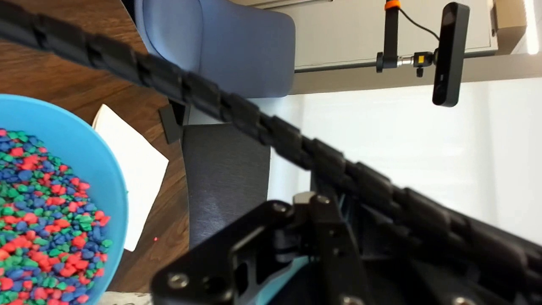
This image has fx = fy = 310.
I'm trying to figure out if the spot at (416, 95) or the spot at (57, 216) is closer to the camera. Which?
the spot at (57, 216)

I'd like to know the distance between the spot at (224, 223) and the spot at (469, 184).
3.8 ft

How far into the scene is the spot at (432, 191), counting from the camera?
4.9 ft

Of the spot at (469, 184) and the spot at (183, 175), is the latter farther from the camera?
no

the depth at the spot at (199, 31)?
5.2 ft

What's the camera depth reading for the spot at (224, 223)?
4.6 ft

